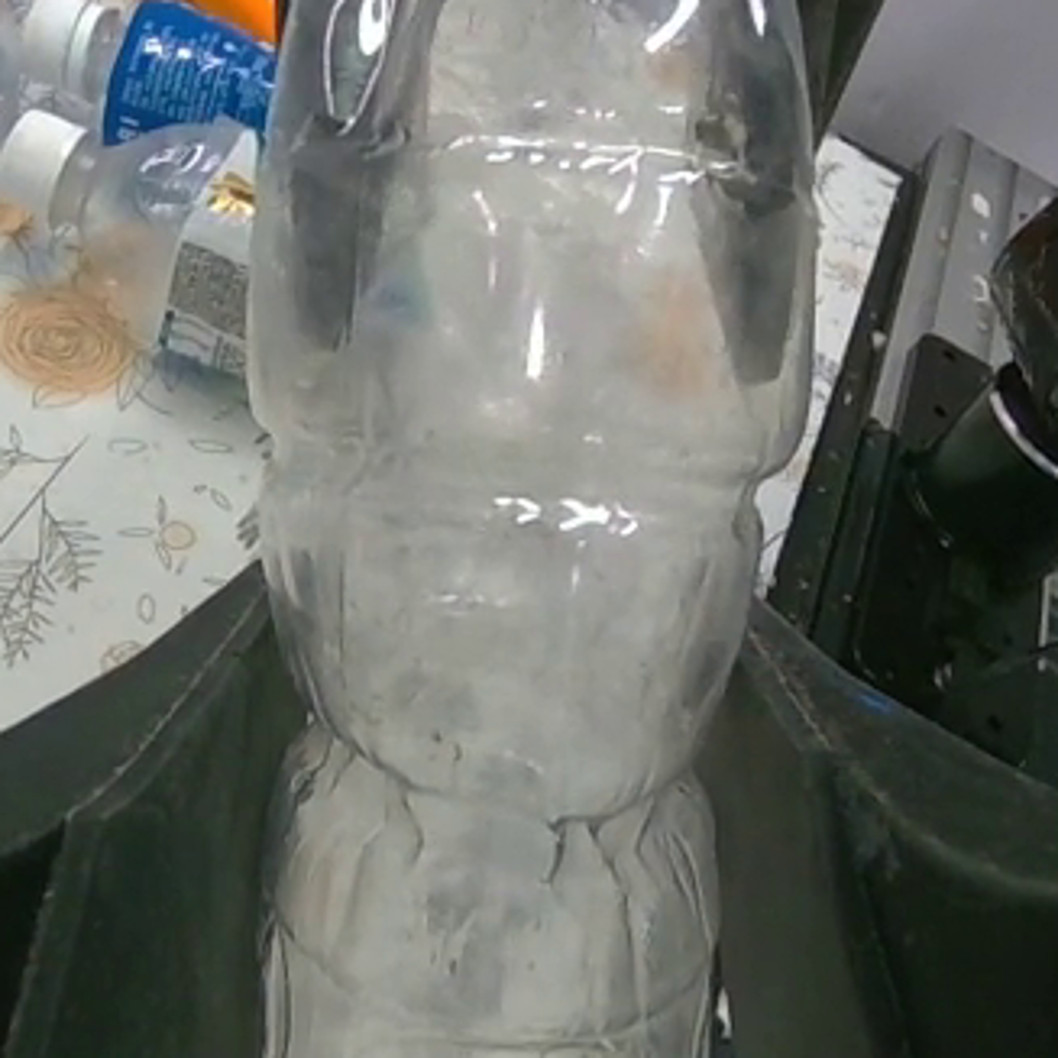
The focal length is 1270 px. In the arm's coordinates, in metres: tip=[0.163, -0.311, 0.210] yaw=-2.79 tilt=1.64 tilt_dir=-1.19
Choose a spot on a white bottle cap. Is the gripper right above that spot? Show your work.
White bottle cap: at (37, 153)
Spot straight below the gripper: (500, 595)
Offset right in the image ~ -0.098 m
Offset up in the image ~ 0.226 m
Image right, in the arm's axes = (cos(yaw), sin(yaw)) = (cos(-2.79), sin(-2.79)) = (-0.939, -0.344)
Image up, in the arm's axes = (-sin(yaw), cos(yaw)) = (0.344, -0.939)
Move = offset right * image right + offset up * image up = -0.098 * (-0.939, -0.344) + 0.226 * (0.344, -0.939) = (0.170, -0.179) m
New position = tip + move = (0.163, -0.311) + (0.170, -0.179) = (0.333, -0.490) m
Length of the move = sqrt(0.170**2 + (-0.179)**2) = 0.247 m
Lined up (within 0.02 m)? 0.247 >= 0.02, so no
